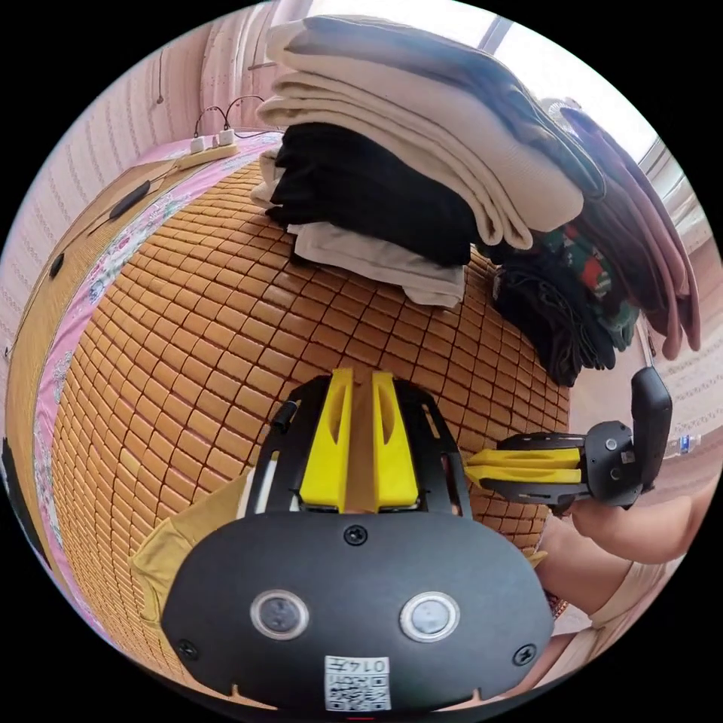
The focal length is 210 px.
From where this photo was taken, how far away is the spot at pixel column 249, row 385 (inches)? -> 7.8 in
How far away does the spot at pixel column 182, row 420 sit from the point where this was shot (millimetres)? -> 171 mm
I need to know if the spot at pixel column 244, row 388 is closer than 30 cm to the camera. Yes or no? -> Yes
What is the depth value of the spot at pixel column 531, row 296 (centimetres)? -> 24.5 cm
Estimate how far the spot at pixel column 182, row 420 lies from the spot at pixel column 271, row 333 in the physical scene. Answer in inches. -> 5.5 in
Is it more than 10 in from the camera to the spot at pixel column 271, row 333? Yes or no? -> No
